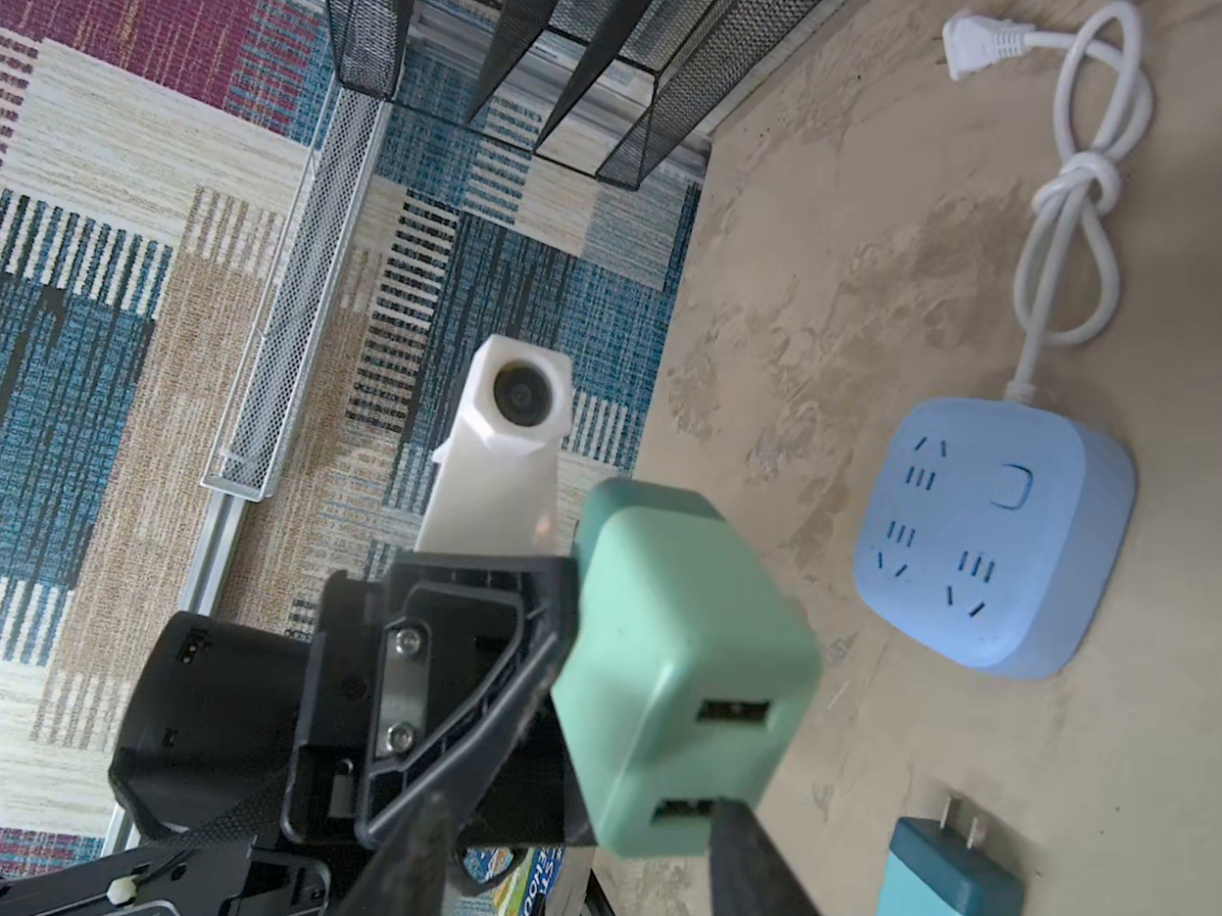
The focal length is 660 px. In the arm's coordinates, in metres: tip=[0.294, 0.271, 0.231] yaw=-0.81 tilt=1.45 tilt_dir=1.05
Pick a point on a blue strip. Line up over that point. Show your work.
Blue strip: pixel (990, 541)
Where the gripper would land: (616, 844)
Offset right in the image ≈ -0.028 m (measured in the arm's xy plane; from this camera angle, the point appears right of the landing spot)
Offset up in the image ≈ 0.133 m
Image right, in the arm's axes = (cos(yaw), sin(yaw)) = (cos(-0.81), sin(-0.81)) = (0.689, -0.724)
Image up, in the arm's axes = (-sin(yaw), cos(yaw)) = (0.724, 0.689)
Move = offset right * image right + offset up * image up = -0.028 * (0.689, -0.724) + 0.133 * (0.724, 0.689) = (0.077, 0.112) m
New position = tip + move = (0.294, 0.271) + (0.077, 0.112) = (0.371, 0.383) m
Length of the move = sqrt(0.077^2 + 0.112^2) = 0.136 m
Lined up already (within 0.02 m)? 0.136 >= 0.02, so no
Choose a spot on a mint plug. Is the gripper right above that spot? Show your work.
Mint plug: pixel (673, 673)
Where the gripper would land: (616, 844)
Offset right in the image ≈ 0.026 m
Offset up in the image ≈ 0.013 m
Image right, in the arm's axes = (cos(yaw), sin(yaw)) = (cos(-0.81), sin(-0.81)) = (0.689, -0.724)
Image up, in the arm's axes = (-sin(yaw), cos(yaw)) = (0.724, 0.689)
Move = offset right * image right + offset up * image up = 0.026 * (0.689, -0.724) + 0.013 * (0.724, 0.689) = (0.027, -0.010) m
New position = tip + move = (0.294, 0.271) + (0.027, -0.010) = (0.321, 0.261) m
Length of the move = sqrt(0.027^2 + (-0.010)^2) = 0.029 m
Lined up (within 0.02 m)? 0.029 >= 0.02, so no
